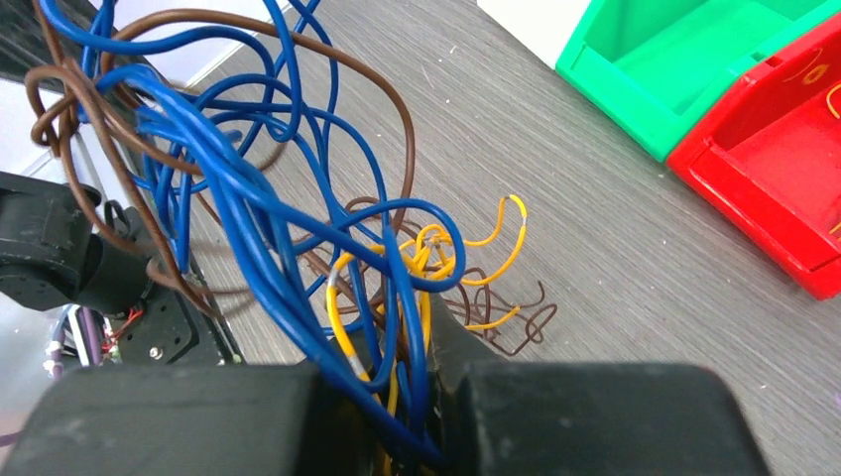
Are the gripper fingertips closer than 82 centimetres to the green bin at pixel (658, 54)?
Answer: Yes
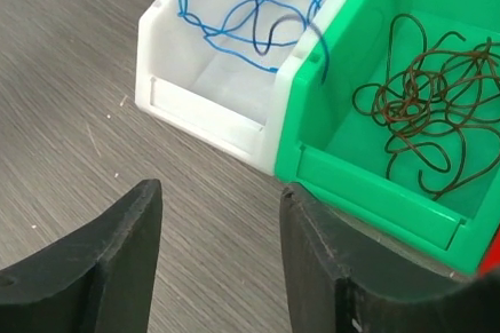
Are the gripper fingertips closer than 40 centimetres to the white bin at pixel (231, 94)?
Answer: Yes
